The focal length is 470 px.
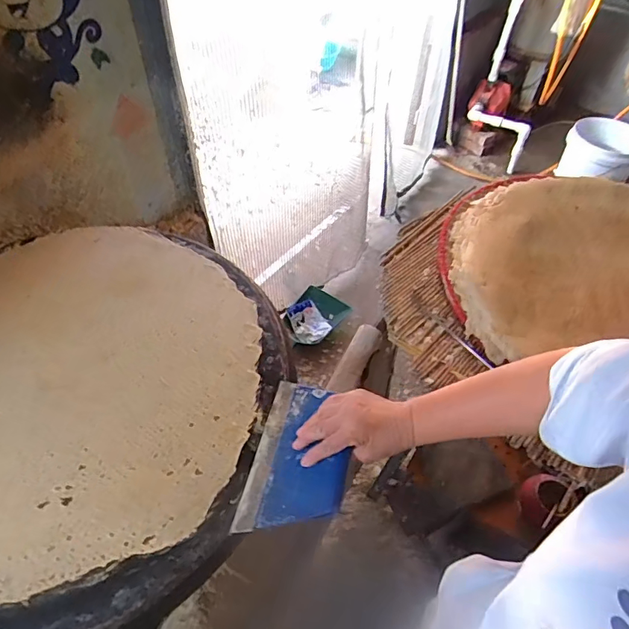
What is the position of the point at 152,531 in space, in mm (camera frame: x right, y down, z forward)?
(-180, 241, 526)

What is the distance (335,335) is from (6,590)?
3.902ft

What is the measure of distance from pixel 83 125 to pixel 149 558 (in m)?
0.81

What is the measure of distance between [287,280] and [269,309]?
0.91 metres

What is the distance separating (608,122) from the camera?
1748 millimetres

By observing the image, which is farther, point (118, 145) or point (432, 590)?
point (432, 590)

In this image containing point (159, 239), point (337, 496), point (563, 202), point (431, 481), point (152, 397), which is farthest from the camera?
point (431, 481)

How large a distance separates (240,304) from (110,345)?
19.5 cm

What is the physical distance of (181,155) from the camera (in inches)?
44.81

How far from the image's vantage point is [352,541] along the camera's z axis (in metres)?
1.21

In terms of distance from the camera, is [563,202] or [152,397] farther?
[563,202]

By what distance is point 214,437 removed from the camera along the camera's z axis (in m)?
0.60

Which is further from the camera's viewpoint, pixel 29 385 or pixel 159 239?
pixel 159 239

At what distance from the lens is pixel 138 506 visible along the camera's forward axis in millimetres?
539

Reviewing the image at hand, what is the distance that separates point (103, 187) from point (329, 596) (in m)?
1.09

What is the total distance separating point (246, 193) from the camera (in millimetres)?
1259

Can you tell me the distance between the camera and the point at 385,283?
86.1 cm

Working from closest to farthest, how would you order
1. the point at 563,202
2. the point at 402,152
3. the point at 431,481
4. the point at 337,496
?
the point at 337,496 → the point at 563,202 → the point at 431,481 → the point at 402,152

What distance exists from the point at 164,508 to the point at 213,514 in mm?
56

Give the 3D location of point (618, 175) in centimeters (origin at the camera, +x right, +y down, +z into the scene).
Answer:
(116.9, -53.4, 181.6)

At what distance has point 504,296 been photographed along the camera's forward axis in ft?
2.56

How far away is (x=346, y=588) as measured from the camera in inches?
45.51

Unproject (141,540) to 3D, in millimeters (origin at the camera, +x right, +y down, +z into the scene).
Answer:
(-190, 249, 519)
